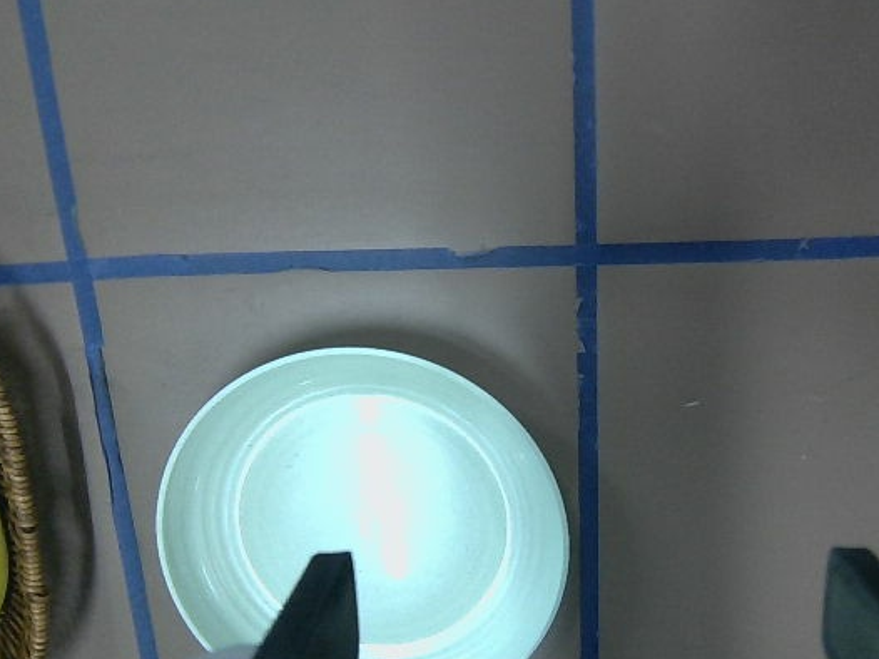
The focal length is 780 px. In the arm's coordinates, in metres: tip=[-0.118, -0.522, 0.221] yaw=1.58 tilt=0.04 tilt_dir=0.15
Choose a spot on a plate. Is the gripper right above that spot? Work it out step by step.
Plate: at (373, 454)
Spot straight below the gripper: (564, 349)
Offset right in the image ≈ -0.094 m
Offset up in the image ≈ -0.049 m
Image right, in the arm's axes = (cos(yaw), sin(yaw)) = (cos(1.58), sin(1.58)) = (-0.009, 1.000)
Image up, in the arm's axes = (-sin(yaw), cos(yaw)) = (-1.000, -0.009)
Move = offset right × image right + offset up × image up = -0.094 × (-0.009, 1.000) + (-0.049) × (-1.000, -0.009) = (0.050, -0.094) m
Target = tip + move = (-0.118, -0.522) + (0.050, -0.094) = (-0.068, -0.616) m
Distance to move = √(0.050² + (-0.094)²) = 0.106 m
Lined up (within 0.02 m)? 0.106 ≥ 0.02, so no
